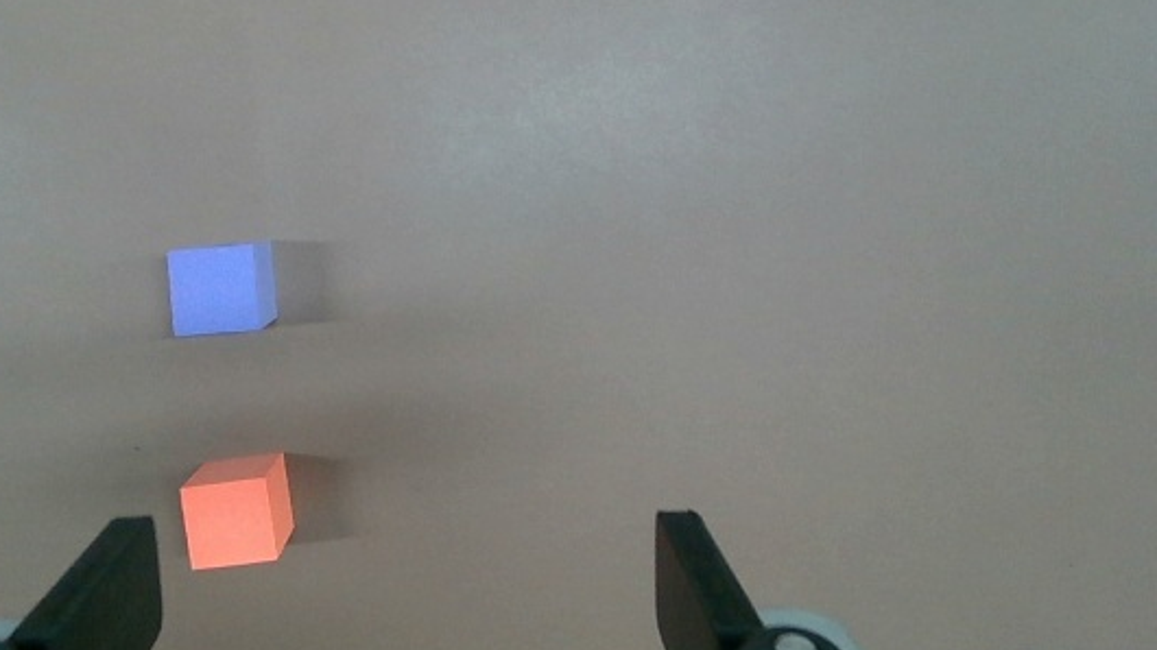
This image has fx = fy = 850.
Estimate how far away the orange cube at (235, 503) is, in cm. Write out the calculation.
Real size ≈ 7.5 cm
Edge pixels: (230, 460), (244, 566)
Size in pixels = √((244 − 230)² + (566 − 460)²) = 107 px
Depth = focal length × real size / size in pixels = 850 × 7.5 / 107 = 59.6 cm
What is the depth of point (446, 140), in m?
0.64
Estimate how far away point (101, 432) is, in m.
0.65
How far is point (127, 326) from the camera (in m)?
0.64
